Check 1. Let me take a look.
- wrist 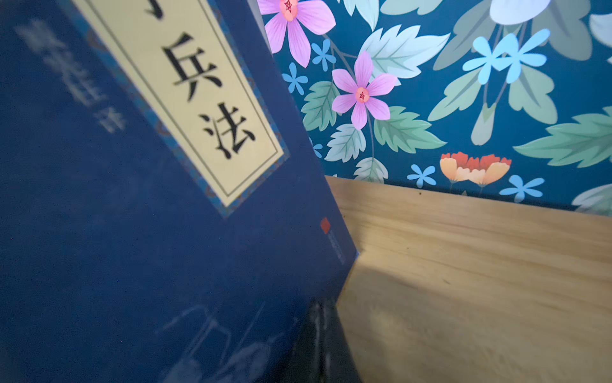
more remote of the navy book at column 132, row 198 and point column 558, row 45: point column 558, row 45
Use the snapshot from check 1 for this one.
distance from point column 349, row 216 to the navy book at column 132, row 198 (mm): 131
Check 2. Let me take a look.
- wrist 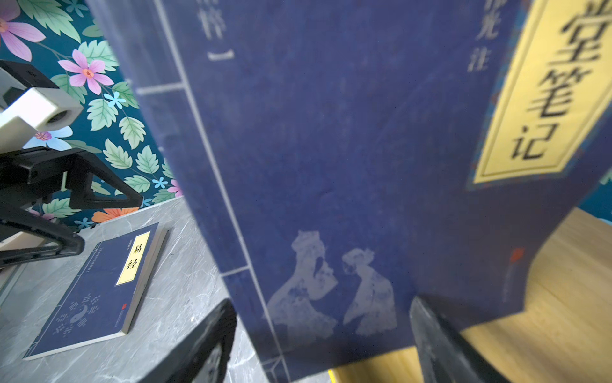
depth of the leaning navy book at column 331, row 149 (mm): 56
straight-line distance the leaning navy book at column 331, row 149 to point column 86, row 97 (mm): 624
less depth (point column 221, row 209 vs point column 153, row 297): point column 221, row 209
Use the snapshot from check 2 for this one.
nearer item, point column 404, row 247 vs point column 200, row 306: point column 404, row 247
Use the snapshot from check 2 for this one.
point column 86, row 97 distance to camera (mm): 432
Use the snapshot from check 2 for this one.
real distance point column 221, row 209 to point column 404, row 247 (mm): 57
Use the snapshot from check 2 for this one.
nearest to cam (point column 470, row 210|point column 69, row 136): point column 470, row 210
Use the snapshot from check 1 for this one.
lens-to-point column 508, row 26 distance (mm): 164
